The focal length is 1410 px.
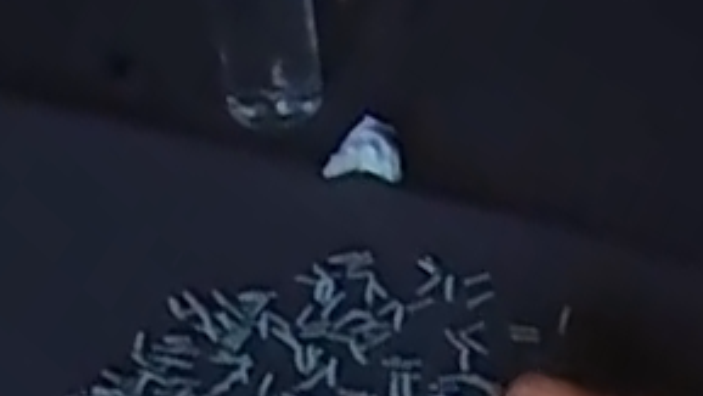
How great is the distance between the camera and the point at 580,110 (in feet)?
3.243

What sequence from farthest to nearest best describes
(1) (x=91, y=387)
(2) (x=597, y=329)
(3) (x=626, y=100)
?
(3) (x=626, y=100), (2) (x=597, y=329), (1) (x=91, y=387)

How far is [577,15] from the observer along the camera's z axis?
0.971m

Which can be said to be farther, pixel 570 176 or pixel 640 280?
pixel 570 176

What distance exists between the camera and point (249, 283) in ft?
2.261

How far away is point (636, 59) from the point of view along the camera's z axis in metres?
0.943

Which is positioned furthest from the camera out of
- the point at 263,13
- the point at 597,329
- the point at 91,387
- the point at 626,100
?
the point at 626,100

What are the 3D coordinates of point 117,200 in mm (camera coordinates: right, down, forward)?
(-126, 1, 762)

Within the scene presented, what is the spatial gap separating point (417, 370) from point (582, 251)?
0.404 ft

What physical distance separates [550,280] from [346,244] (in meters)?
0.104

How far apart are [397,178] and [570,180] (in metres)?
0.279

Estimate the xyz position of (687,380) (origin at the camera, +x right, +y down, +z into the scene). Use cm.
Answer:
(16.3, 8.8, 68.3)

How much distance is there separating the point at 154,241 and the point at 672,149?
0.384 m

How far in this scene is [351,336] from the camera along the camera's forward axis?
0.645 meters

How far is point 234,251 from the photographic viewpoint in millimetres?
710

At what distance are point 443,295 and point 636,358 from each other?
108 mm

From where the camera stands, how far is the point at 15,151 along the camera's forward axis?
82.9cm

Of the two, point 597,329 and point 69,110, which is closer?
point 597,329

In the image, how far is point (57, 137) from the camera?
32.92 inches

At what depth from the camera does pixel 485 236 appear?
71.9cm

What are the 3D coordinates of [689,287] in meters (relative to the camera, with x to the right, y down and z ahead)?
(0.164, 0.044, 0.683)

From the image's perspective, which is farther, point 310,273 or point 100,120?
point 100,120

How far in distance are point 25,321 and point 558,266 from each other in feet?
0.862
